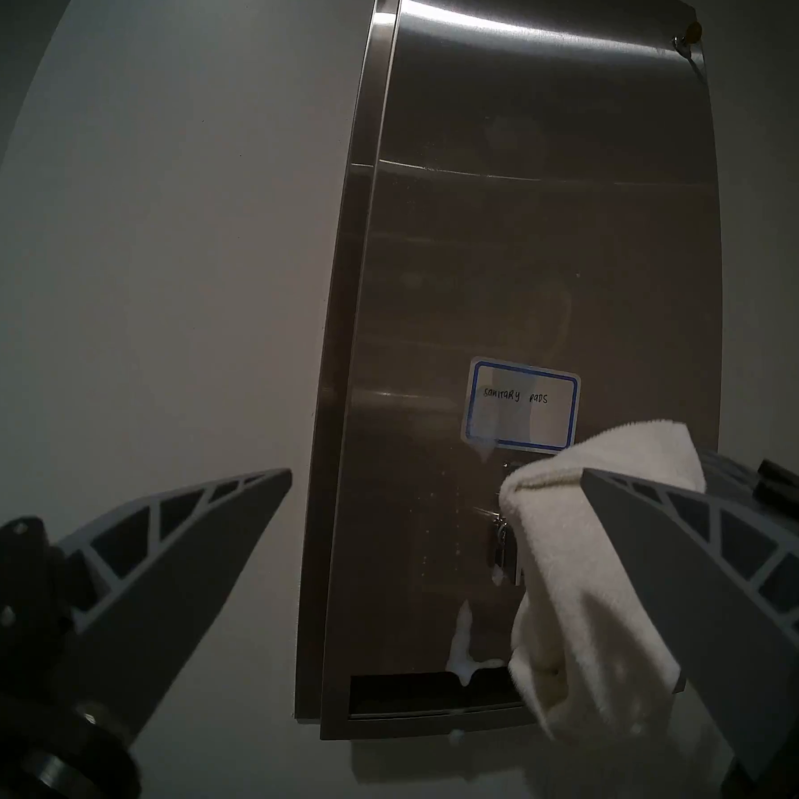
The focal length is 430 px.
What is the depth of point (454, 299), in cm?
29.4
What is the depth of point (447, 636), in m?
0.278
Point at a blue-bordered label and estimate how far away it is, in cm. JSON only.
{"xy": [521, 403], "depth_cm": 29.9}
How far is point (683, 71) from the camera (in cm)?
37.7
